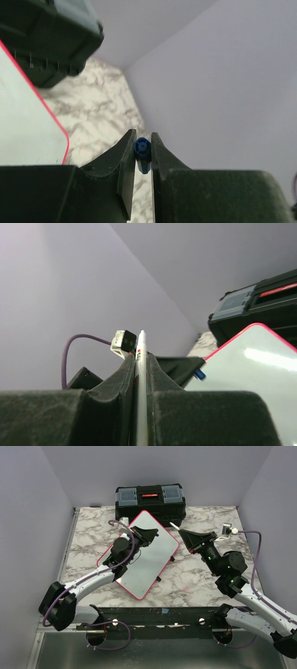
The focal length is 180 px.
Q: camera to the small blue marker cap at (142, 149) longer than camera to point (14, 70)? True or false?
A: false
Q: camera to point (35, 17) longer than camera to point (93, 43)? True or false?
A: false
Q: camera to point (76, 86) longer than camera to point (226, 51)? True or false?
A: false
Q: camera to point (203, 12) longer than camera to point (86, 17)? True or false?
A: true
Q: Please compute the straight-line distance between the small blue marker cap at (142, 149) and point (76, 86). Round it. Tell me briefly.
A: Around 50 centimeters, point to point.
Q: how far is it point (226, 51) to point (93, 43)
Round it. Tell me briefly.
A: 53 centimeters or so.
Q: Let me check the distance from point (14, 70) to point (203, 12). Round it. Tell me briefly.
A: It comes to 73 centimeters.
